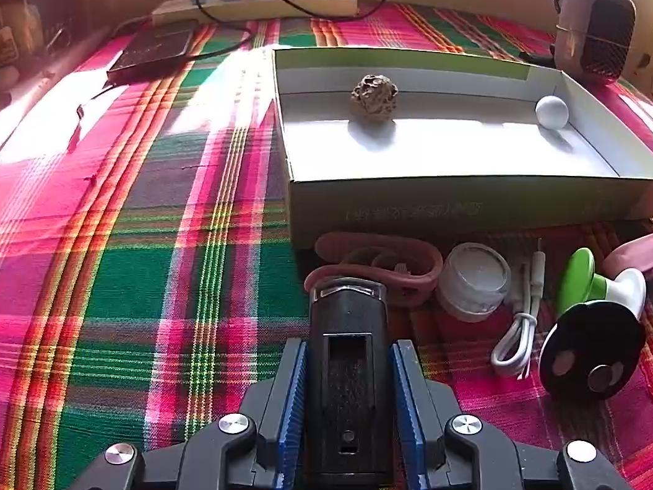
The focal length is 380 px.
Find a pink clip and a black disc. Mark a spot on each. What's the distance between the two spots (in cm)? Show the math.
Pink clip: at (408, 266), depth ≈ 13.9 cm
Black disc: at (590, 352), depth ≈ 11.4 cm
Difference across the image ≈ 7.2 cm
Depth difference = 13.9 - 11.4 = 2.5 cm
Distance = √(difference across the image² + depth difference²) = √(7.2² + 2.5²) = 7.6 cm
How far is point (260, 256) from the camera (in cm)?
15.6
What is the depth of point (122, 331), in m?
0.127
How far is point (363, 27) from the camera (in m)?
0.373
